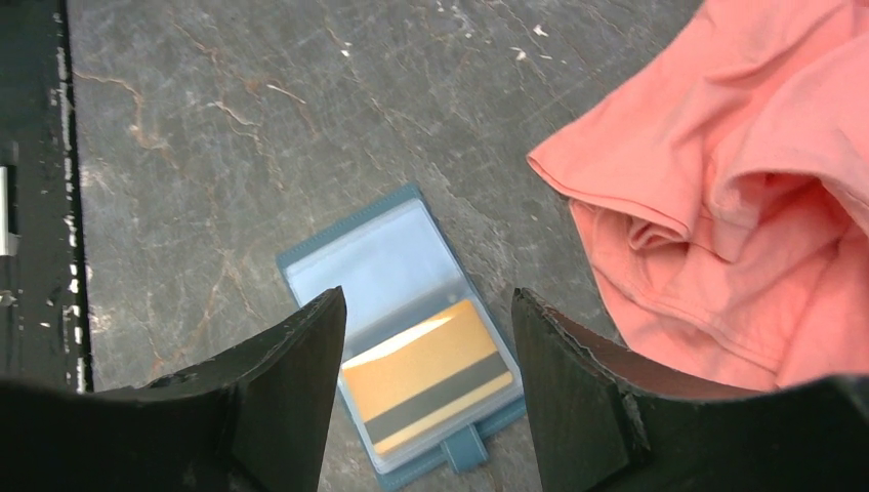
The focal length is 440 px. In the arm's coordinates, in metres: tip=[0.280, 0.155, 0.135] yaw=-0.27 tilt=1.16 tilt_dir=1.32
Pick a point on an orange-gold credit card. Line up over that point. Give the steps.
Orange-gold credit card: at (417, 378)
Going straight down, the gripper lands at: (438, 328)
Gap right in the picture ~ -0.012 m
Gap up in the picture ~ -0.028 m
Picture right, in the arm's axes = (cos(yaw), sin(yaw)) = (cos(-0.27), sin(-0.27)) = (0.964, -0.267)
Picture up, in the arm's axes = (-sin(yaw), cos(yaw)) = (0.267, 0.964)
Move = gap right * picture right + gap up * picture up = -0.012 * (0.964, -0.267) + (-0.028) * (0.267, 0.964) = (-0.019, -0.024) m
Goal = tip + move = (0.280, 0.155) + (-0.019, -0.024) = (0.261, 0.131) m
Distance to move = sqrt((-0.019)**2 + (-0.024)**2) = 0.031 m
Lined up already (within 0.02 m)? 0.031 >= 0.02, so no
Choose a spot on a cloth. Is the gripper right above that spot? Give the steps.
Cloth: at (740, 153)
Going straight down, the gripper lands at: (438, 328)
Gap right in the picture ~ 0.151 m
Gap up in the picture ~ 0.079 m
Picture right, in the arm's axes = (cos(yaw), sin(yaw)) = (cos(-0.27), sin(-0.27)) = (0.964, -0.267)
Picture up, in the arm's axes = (-sin(yaw), cos(yaw)) = (0.267, 0.964)
Move = gap right * picture right + gap up * picture up = 0.151 * (0.964, -0.267) + 0.079 * (0.267, 0.964) = (0.167, 0.036) m
Goal = tip + move = (0.280, 0.155) + (0.167, 0.036) = (0.447, 0.191) m
Distance to move = sqrt(0.167**2 + 0.036**2) = 0.171 m
Lined up (within 0.02 m)? 0.171 >= 0.02, so no
